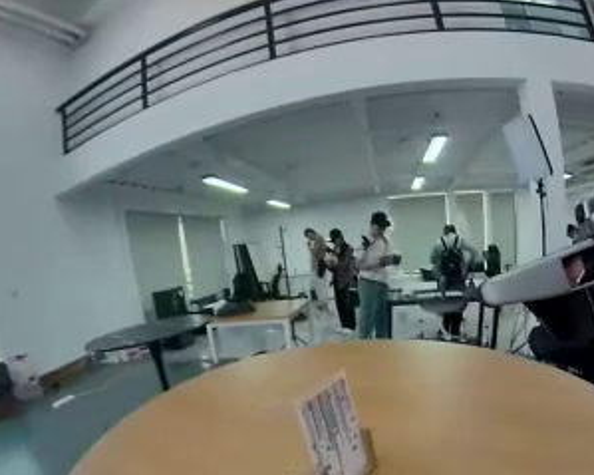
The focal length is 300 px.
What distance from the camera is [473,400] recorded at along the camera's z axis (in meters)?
0.41

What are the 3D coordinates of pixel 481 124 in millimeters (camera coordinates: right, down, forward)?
(2105, -1454, 3347)

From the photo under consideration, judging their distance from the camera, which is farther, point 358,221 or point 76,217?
point 358,221

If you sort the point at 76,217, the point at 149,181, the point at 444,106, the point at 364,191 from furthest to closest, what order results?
the point at 364,191
the point at 149,181
the point at 76,217
the point at 444,106

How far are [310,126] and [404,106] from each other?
1.00 metres

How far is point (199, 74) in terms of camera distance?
297.2cm

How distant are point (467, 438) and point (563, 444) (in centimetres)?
13.8

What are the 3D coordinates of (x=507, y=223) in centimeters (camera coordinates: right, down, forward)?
(388.0, -48.8, 510.9)

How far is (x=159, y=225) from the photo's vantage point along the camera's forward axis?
5.13m

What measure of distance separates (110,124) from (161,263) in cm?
244.1

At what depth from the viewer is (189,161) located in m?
4.05

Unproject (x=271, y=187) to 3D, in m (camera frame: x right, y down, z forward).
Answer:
(-0.451, -0.884, 5.521)

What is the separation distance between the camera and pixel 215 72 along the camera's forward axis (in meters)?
2.93

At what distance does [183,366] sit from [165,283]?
2.19 meters

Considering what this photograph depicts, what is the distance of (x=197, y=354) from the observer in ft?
11.86

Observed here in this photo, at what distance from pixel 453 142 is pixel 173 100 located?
11.035ft

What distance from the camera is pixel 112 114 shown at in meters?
3.28

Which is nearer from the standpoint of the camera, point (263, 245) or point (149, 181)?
point (149, 181)

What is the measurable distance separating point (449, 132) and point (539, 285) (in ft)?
13.41

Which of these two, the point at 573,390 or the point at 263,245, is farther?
the point at 263,245

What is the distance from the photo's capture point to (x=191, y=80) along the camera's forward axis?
3002 millimetres

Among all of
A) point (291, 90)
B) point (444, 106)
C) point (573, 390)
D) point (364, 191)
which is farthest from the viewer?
point (364, 191)

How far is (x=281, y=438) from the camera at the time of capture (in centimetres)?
38.9
